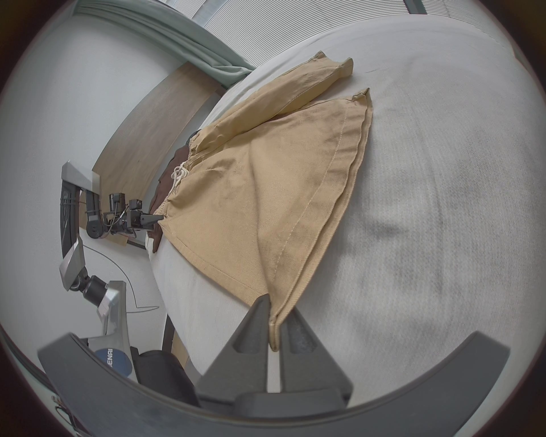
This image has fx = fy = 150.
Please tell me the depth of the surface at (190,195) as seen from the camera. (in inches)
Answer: Somewhere near 11.1 inches.
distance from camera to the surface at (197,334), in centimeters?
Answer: Roughly 15.1 centimeters from the viewpoint.
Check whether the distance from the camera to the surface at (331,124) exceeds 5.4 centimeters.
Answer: Yes.
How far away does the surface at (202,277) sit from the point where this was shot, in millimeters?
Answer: It's about 184 millimeters away.
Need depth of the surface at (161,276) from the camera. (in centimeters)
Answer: It's roughly 31.8 centimeters from the lens.
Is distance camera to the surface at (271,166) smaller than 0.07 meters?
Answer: No.
